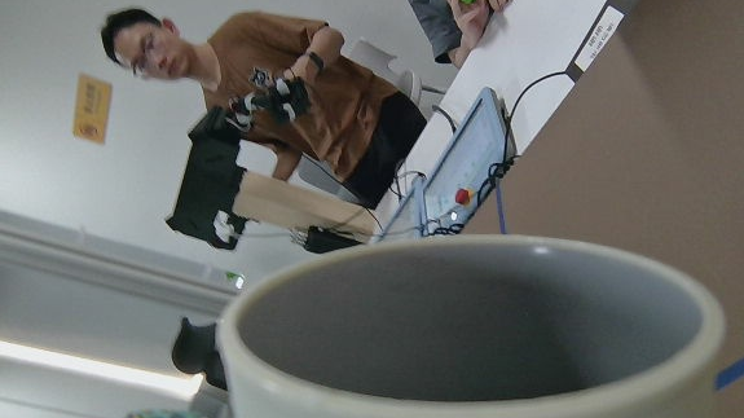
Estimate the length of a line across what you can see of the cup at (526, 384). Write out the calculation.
Actual size ≈ 7.0 cm
Edges: (229, 384), (713, 384)
Apparent size = 713 - 229 = 484 px
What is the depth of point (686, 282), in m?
0.108
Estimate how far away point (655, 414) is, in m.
0.076
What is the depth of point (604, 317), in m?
0.131
